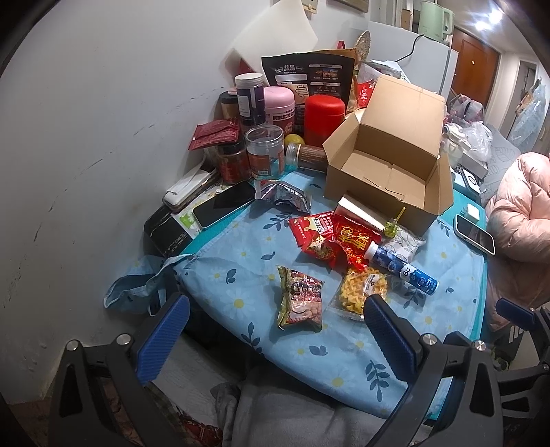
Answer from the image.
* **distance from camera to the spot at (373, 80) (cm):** 53
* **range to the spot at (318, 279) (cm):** 33
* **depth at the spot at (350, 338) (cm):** 27
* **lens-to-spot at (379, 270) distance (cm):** 32
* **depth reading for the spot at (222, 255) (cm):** 36
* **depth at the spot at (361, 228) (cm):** 35
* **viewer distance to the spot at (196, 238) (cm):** 40
